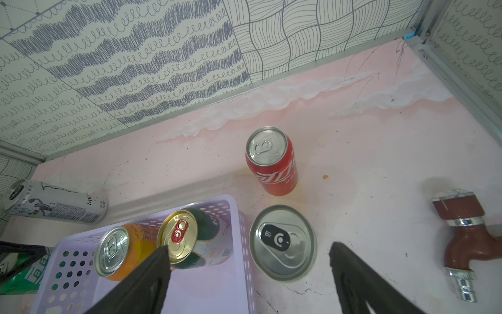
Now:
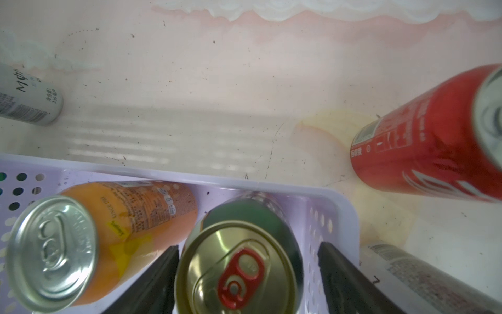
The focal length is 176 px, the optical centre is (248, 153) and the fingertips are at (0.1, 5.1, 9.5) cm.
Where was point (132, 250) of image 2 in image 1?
[143, 246]
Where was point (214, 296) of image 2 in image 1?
[171, 240]
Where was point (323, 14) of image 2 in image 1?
[237, 119]
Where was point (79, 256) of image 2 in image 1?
[121, 250]
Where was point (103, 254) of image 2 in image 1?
[131, 246]
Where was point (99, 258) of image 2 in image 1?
[129, 247]
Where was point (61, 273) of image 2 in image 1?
[114, 259]
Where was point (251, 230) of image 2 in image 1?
[183, 212]
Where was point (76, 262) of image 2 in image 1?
[120, 253]
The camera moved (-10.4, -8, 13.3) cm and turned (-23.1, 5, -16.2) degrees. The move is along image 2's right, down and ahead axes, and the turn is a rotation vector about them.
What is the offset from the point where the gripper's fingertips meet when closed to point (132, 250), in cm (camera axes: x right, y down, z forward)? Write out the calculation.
Same point in image 1: (143, 246)
Lens distortion: small
With the camera's turn undone = (143, 246) rotated by (23.1, -5, 16.2) degrees = (120, 139)
Shift in y = 139 − 250 = -111 px
Pixels from centre = 139 − 153 = -14 px
Depth = (focal length × move down − pixels from centre × move ahead) ÷ shift = (176 × (-8) − (-14) × 13.3) ÷ (-111) = (-1408 − (-186.2)) ÷ (-111) = -1221.8 ÷ (-111) = 11.0 cm
Right of the camera ≈ -7.3 cm
Down from the camera ≈ 5.7 cm
Offset = (right, down, depth) − fingertips = (-7.3, 5.7, 11.0) − (0.1, 5.1, 9.5) = (-7.4, 0.6, 1.5) cm
Between the fingers? no
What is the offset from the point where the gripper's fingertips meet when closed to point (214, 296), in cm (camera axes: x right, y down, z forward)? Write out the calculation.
Same point in image 1: (171, 240)
Lens distortion: small
With the camera's turn undone = (171, 240) rotated by (23.1, -5, 16.2) degrees = (148, 140)
Shift in y = 140 − 296 = -156 px
Pixels from centre = 140 − 153 = -13 px
Depth = (focal length × move down − pixels from centre × move ahead) ÷ shift = (176 × (-8) − (-13) × 13.3) ÷ (-156) = (-1408 − (-172.9)) ÷ (-156) = -1235.1 ÷ (-156) = 7.9 cm
Right of the camera ≈ -1.5 cm
Down from the camera ≈ 6.0 cm
Offset = (right, down, depth) − fingertips = (-1.5, 6.0, 7.9) − (0.1, 5.1, 9.5) = (-1.6, 0.9, -1.6) cm
Between the fingers? yes
